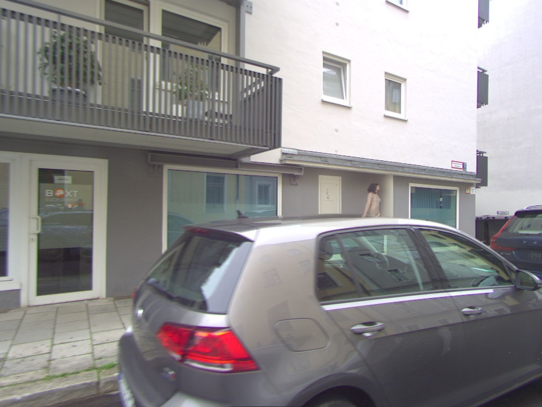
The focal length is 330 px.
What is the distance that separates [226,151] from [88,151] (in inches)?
85.0

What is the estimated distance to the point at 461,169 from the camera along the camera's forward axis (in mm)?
10240

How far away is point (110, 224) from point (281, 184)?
3.23m

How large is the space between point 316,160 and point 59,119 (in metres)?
4.76

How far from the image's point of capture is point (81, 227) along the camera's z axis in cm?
492

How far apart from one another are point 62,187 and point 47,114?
1646mm

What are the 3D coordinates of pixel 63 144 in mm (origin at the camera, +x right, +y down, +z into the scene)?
(-2994, -816, 4771)

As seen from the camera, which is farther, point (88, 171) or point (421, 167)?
point (421, 167)

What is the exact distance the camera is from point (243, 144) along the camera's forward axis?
4.70 meters

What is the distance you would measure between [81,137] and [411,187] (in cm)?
798

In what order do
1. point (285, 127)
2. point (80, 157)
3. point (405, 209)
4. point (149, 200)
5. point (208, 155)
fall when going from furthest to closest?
point (405, 209), point (285, 127), point (208, 155), point (149, 200), point (80, 157)

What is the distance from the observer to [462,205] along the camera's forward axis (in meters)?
10.3

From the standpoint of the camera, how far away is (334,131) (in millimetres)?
7526

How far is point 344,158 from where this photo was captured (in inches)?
301

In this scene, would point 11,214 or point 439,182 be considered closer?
point 11,214

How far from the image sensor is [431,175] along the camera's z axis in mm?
9207

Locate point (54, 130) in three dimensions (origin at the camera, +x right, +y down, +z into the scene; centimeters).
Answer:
(-308, -99, 470)

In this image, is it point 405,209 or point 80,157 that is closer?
point 80,157

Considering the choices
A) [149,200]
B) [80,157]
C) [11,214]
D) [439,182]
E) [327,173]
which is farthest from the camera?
[439,182]

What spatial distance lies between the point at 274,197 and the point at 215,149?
5.10 ft

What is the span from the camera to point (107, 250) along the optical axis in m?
5.06

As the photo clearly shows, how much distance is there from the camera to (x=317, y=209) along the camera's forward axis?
24.6 feet

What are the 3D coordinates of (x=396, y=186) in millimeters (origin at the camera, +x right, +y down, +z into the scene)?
(3258, -414, 8690)
